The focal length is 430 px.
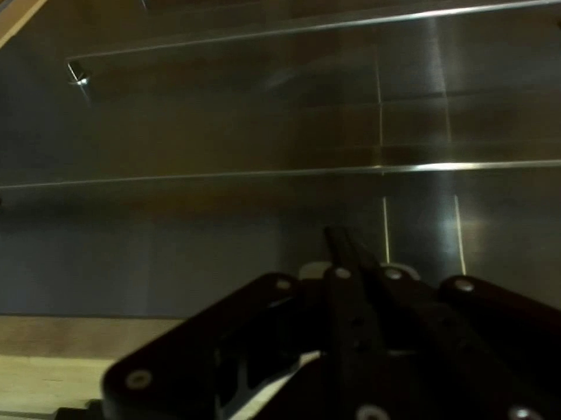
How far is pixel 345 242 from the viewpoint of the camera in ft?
0.500

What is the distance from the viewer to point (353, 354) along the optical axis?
8.6 centimetres

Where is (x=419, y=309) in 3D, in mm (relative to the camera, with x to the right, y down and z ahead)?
(33, 24, 103)

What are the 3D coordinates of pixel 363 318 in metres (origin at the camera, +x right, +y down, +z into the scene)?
(0.019, 0.025, 0.099)

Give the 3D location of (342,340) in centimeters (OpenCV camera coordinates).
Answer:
(1.3, 2.8, 9.1)

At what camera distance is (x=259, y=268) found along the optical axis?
0.661ft

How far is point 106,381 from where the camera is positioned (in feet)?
0.269

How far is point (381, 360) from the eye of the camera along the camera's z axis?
85 millimetres

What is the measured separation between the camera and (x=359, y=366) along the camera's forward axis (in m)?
0.082

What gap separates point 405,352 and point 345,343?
20 mm

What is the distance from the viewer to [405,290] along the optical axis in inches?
4.73

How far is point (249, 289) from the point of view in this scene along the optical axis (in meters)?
0.119

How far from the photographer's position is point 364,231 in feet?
0.685
